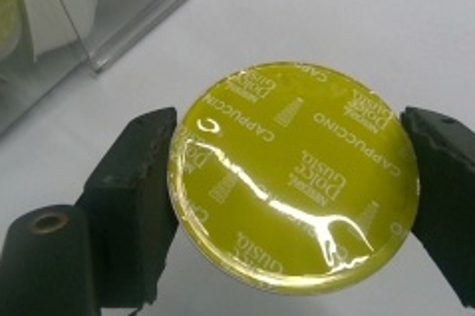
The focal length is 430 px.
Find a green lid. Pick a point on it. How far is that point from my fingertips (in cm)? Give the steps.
Where the fingertips would meet: pixel (285, 140), depth ≈ 11.2 cm
Green lid: pixel (291, 177), depth ≈ 8.8 cm
Ahead = object depth - fingertip depth = 8.8 - 11.2 = -2.4 cm
Right of the fingertips ≈ -0.1 cm
Down from the fingertips ≈ 0.6 cm
Total distance = √(ahead² + right² + down²) = √((-2.4)² + (-0.1)² + 0.6²) = 2.5 cm
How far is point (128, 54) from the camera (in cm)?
22.8
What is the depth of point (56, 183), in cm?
19.2
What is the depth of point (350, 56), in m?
0.232
